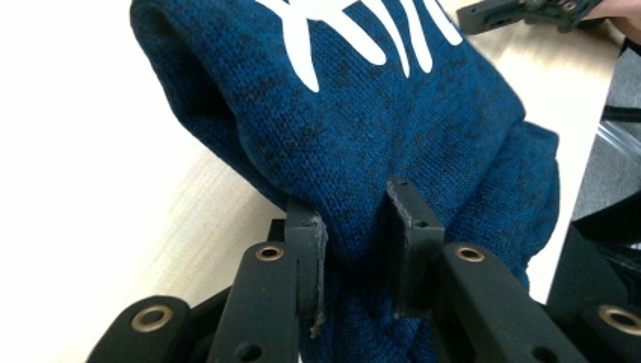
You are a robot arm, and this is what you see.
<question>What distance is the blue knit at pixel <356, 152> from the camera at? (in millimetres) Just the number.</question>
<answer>90</answer>
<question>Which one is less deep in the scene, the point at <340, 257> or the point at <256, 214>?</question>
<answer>point at <340, 257></answer>
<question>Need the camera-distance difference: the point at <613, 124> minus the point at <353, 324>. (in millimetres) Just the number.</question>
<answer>1103</answer>
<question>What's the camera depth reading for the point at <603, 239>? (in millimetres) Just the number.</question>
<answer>455</answer>
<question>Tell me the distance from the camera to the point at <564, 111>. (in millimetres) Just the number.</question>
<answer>259</answer>
